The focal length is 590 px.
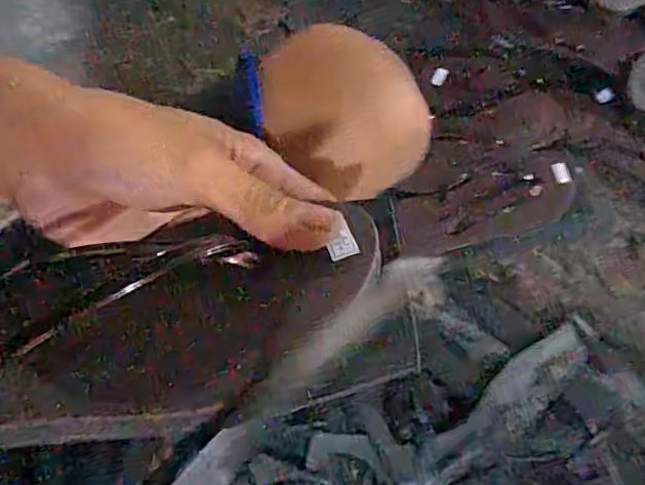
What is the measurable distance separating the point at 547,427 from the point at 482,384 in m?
0.076

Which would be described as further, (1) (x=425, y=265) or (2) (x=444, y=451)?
(1) (x=425, y=265)

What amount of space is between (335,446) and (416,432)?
8.4 cm

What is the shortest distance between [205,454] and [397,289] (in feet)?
0.845

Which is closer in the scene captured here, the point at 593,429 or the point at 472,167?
the point at 593,429

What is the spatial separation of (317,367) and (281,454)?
91 millimetres

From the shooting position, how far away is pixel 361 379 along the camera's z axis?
2.075 ft

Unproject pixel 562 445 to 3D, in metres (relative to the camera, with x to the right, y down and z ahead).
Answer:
(0.246, 0.206, 0.613)

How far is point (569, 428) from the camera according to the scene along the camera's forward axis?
0.617m

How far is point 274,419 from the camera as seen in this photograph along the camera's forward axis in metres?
0.609

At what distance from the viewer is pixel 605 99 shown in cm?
70.3

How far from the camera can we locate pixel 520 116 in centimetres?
68.5

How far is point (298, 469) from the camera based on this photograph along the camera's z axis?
600 millimetres

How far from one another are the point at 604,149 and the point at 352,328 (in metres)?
0.375

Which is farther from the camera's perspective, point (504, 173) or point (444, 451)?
point (504, 173)

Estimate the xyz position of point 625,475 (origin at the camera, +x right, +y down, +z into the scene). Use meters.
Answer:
(0.301, 0.230, 0.595)

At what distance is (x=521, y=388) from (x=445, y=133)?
0.960 ft

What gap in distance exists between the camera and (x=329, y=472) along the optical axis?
60.2 centimetres

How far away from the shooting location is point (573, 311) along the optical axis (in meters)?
0.664

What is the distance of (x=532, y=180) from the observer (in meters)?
0.676

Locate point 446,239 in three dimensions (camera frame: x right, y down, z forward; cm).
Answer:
(14.3, -0.4, 67.5)
